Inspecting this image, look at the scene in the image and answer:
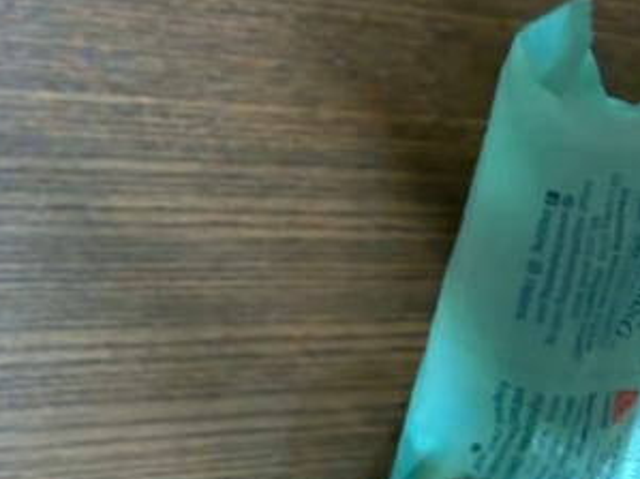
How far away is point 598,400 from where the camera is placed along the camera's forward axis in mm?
93

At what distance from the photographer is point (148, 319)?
0.345 ft

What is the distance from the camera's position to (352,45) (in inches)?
3.93

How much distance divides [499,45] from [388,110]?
0.020 metres

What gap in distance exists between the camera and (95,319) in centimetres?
10.3

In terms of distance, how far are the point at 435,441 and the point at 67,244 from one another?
59mm

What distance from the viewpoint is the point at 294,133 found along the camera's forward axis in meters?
0.102

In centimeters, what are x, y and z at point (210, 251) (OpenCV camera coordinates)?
(-1.6, 0.2, 10.4)

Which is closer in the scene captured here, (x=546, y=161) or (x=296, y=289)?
(x=546, y=161)

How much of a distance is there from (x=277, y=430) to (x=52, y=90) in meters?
0.061

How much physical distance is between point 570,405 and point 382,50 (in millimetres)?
57

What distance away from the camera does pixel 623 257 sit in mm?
89

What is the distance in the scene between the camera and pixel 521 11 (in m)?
0.103

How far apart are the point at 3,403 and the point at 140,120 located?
0.046 meters

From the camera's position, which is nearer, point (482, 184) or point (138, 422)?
point (482, 184)

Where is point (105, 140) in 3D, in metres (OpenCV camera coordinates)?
(-0.028, -0.013, 0.097)

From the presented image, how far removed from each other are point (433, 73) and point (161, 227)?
1.78 inches

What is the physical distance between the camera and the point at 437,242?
0.111 m

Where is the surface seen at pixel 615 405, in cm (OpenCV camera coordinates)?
(4.2, 2.4, 9.4)

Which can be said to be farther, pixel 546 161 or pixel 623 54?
pixel 623 54

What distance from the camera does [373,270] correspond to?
4.33 inches
